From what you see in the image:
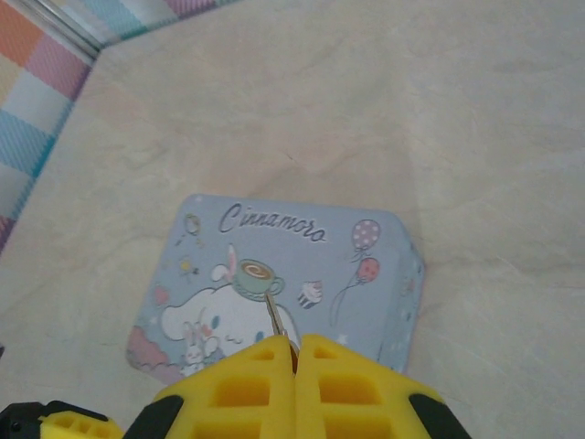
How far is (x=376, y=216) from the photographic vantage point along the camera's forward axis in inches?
7.58

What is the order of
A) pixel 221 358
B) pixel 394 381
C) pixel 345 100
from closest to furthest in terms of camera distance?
1. pixel 394 381
2. pixel 221 358
3. pixel 345 100

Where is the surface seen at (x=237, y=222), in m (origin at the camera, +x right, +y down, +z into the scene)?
(-0.034, 0.001, 0.241)

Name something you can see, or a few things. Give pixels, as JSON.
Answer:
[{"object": "key", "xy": [275, 320]}]

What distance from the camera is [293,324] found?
0.194 m

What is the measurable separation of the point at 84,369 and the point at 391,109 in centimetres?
40.1

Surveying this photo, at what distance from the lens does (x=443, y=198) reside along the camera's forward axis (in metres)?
0.255

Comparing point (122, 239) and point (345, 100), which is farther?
point (122, 239)

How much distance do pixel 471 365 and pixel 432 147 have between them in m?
0.155

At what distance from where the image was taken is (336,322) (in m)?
0.183

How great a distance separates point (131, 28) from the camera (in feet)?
2.188

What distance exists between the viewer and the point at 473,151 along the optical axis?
0.843ft

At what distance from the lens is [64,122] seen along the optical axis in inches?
28.23

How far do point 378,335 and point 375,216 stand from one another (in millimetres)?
61

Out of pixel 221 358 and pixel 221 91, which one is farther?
pixel 221 91

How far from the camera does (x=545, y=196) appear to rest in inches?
8.80

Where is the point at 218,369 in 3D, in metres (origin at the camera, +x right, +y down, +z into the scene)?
(-0.014, 0.031, 0.073)

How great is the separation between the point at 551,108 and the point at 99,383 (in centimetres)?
45.5
